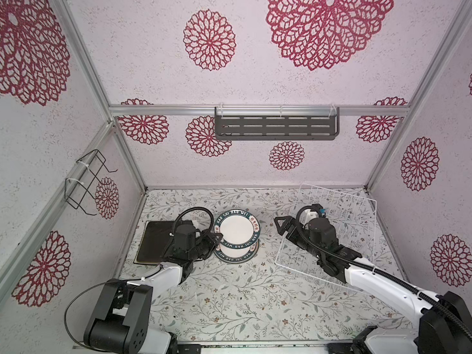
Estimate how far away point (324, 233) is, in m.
0.612
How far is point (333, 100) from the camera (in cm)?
93.8
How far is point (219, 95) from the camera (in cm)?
91.7
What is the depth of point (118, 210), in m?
1.053
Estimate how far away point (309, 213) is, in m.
0.755
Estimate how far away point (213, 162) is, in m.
1.166
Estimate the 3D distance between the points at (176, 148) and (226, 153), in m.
0.229
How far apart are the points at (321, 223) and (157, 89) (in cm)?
76.4
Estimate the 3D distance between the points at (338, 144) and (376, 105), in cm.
20.8
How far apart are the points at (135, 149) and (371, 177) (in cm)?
116.2
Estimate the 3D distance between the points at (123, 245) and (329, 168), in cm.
104.4
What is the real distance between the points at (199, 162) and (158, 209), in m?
0.298
